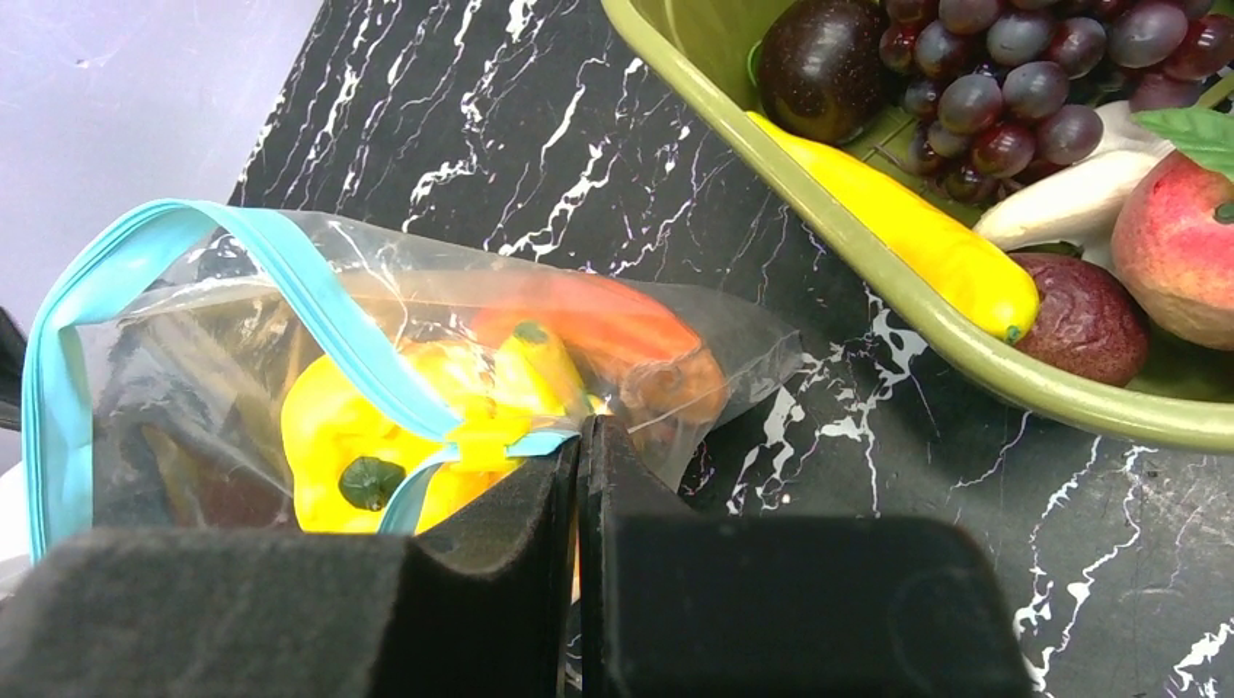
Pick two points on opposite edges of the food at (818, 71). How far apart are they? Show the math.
Physical span ~ 5.4 cm
Edges: (757, 71), (886, 71)
Apparent span = 886 - 757 = 129 px
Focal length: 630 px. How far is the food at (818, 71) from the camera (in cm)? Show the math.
Depth = focal length * physical span / apparent span = 630 * 5.4 / 129 = 26.4 cm
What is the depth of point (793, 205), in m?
0.17
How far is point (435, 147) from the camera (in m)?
0.48
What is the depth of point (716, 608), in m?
0.03
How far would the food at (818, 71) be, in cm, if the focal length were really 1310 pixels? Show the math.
Depth = focal length * physical span / apparent span = 1310 * 5.4 / 129 = 54.8 cm
